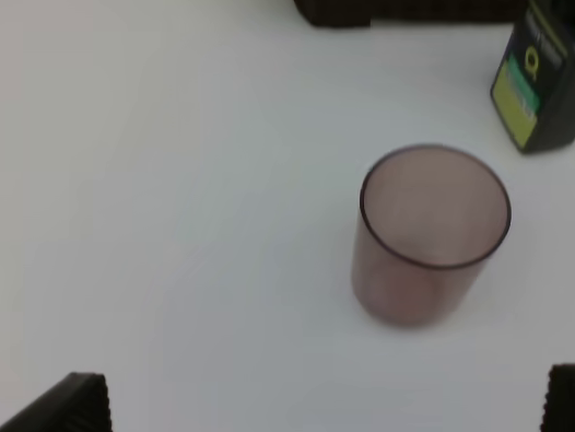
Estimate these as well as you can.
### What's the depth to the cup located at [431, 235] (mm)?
367 mm

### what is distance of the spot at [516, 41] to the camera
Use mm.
406 mm

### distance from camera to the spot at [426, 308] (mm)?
327 mm

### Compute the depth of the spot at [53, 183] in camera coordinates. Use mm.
411 mm

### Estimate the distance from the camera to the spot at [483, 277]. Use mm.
379 mm

